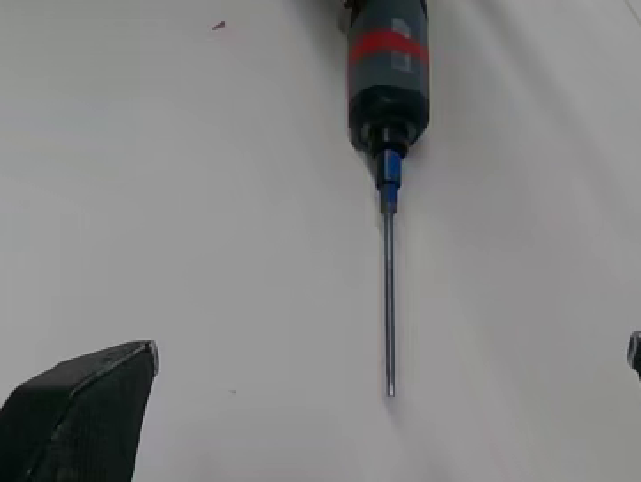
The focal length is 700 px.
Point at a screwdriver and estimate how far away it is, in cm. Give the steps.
Location: (388, 66)
Endpoints: (350, 135), (421, 133)
Span in pixels = √((421 - 350)² + (135 - 133)²) = 71 px
Actual span ≈ 2.9 cm
Distance = focal length · actual span / span in pixels = 700 · 2.9 / 71 = 28.6 cm
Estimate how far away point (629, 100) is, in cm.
35.2
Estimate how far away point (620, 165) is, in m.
0.332
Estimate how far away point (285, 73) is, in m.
0.296
